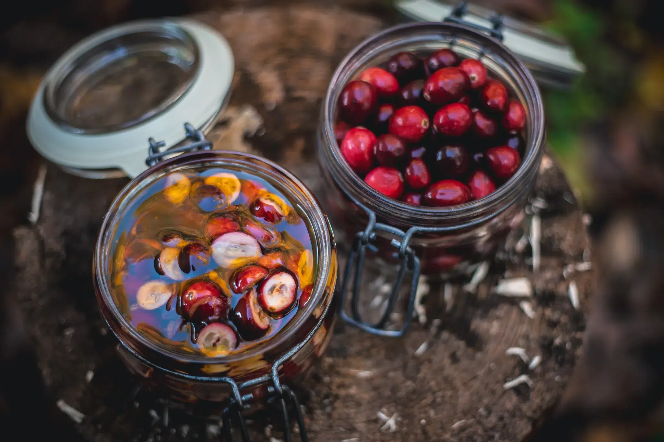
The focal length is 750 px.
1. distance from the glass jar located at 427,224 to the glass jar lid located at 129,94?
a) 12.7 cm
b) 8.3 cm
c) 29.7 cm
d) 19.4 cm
d
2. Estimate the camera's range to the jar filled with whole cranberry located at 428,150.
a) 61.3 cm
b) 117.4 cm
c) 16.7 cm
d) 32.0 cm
d
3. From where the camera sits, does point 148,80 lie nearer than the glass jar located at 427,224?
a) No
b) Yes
a
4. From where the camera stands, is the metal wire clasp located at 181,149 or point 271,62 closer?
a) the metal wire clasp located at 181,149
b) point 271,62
a
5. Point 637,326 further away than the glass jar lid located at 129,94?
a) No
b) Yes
b
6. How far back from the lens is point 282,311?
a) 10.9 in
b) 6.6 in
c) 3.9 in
a
